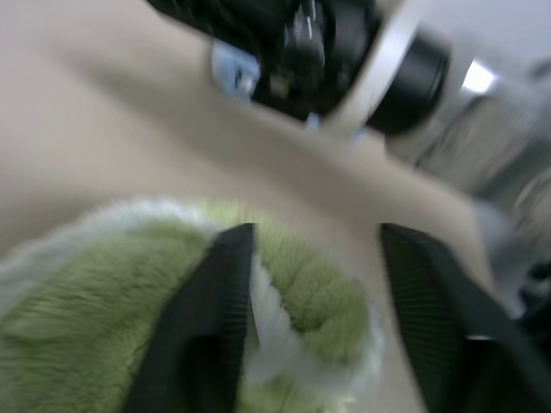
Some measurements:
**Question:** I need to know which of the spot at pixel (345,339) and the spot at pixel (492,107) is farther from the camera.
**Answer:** spot at pixel (492,107)

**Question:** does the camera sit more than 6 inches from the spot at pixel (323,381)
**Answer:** no

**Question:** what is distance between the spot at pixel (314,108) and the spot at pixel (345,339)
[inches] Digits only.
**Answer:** 3.2

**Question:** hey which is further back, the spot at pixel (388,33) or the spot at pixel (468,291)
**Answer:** spot at pixel (388,33)

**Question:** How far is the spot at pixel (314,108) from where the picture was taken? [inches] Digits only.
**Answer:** 5.1

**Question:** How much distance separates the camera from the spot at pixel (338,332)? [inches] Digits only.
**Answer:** 3.7

